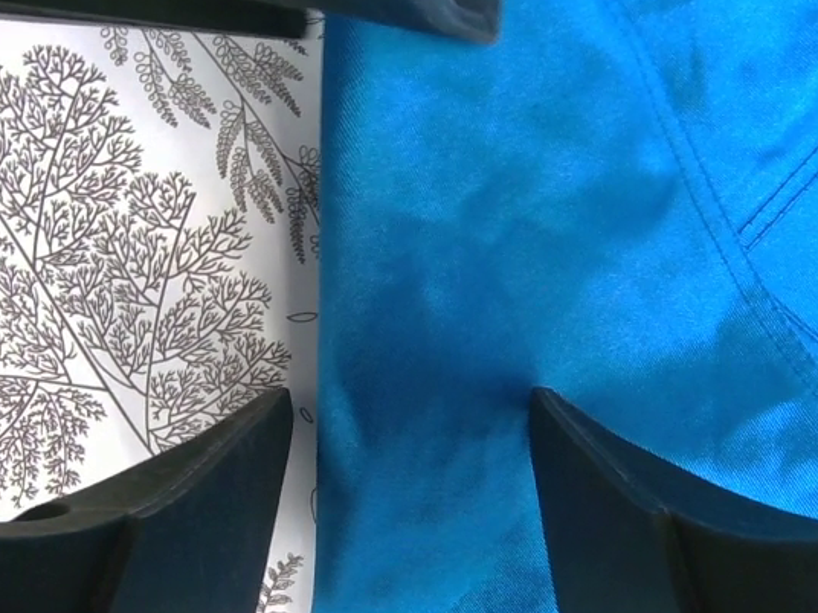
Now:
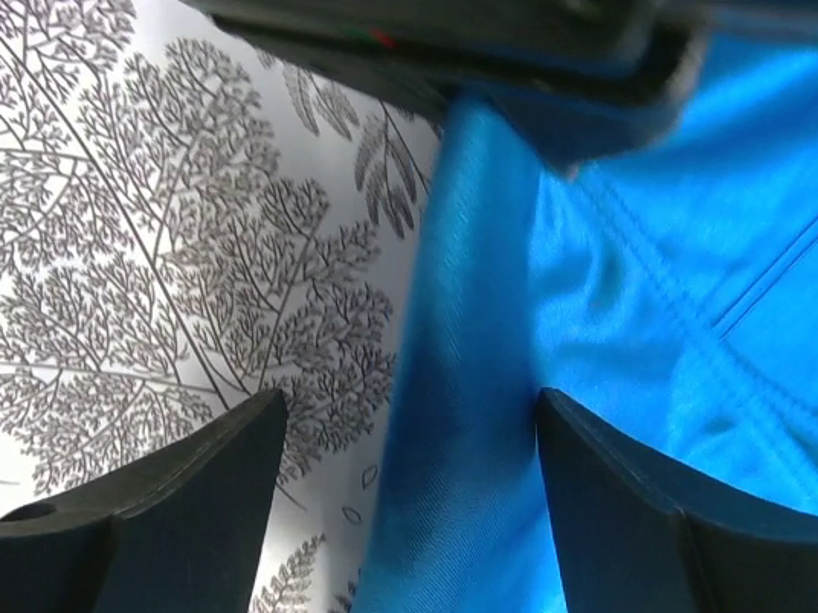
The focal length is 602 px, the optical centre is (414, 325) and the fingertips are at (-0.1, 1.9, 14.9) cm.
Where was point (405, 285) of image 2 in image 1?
[281, 270]
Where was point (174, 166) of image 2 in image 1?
[43, 170]
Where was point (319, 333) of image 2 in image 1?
[200, 325]
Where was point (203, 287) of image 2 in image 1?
[83, 286]
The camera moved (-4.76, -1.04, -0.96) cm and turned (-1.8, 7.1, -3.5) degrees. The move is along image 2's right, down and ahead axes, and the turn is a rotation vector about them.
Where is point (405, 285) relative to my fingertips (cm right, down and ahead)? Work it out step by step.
Match in image 1: (281, 270)
Lens distortion: small
With the camera's turn undone = (281, 270) rotated by (1.8, -7.1, 3.5) degrees = (204, 238)
Shift in x = 204 - 405 = -201 px
Pixels from centre = 204 - 414 = -210 px
Depth = (focal length · move right - pixels from centre · move ahead) / shift = (602 · (-4.76) - (-210) · (-0.96)) / (-201) = (-2865.52 - 201.6) / (-201) = -3067.12 / (-201) = 15.3 cm
Right of the camera = (x - centre x) · depth / focal length = (405 - 414) · 15.3 / 602 = -0.2 cm
Down from the camera = (y - centre y) · depth / focal length = (285 - 325) · 15.3 / 602 = -1.0 cm
From the fingertips = (right, down, depth) - fingertips = (-0.2, -1.0, 15.3) - (-0.1, 1.9, 14.9) = (-0.1, -2.9, 0.4) cm
Between the fingers? no
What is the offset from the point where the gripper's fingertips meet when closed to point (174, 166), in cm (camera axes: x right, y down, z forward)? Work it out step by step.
Match in image 1: (43, 170)
Lens distortion: small
With the camera's turn undone = (43, 170) rotated by (1.8, -7.1, 3.5) degrees = (-61, 107)
Shift in x = -61 - 174 = -235 px
Pixels from centre = -61 - 414 = -475 px
Depth = (focal length · move right - pixels from centre · move ahead) / shift = (602 · (-4.76) - (-475) · (-0.96)) / (-235) = (-2865.52 - 456) / (-235) = -3321.52 / (-235) = 14.1 cm
Right of the camera = (x - centre x) · depth / focal length = (174 - 414) · 14.1 / 602 = -5.6 cm
Down from the camera = (y - centre y) · depth / focal length = (166 - 325) · 14.1 / 602 = -3.7 cm
From the fingertips = (right, down, depth) - fingertips = (-5.6, -3.7, 14.1) - (-0.1, 1.9, 14.9) = (-5.5, -5.6, -0.8) cm
Between the fingers? no
